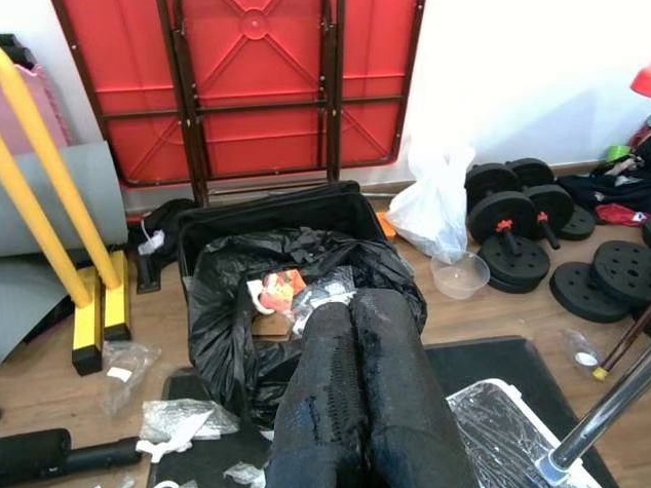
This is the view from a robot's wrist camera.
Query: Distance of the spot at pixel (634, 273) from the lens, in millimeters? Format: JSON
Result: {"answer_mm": 1173}
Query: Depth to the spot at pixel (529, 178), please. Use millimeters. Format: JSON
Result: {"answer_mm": 1369}
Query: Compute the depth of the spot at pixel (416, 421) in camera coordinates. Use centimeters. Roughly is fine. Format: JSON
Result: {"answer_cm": 7}
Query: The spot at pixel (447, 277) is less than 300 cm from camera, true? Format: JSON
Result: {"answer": true}
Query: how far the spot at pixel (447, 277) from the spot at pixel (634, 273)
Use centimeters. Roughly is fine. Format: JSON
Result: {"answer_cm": 53}
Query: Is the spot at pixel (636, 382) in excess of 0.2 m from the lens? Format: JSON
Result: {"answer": true}
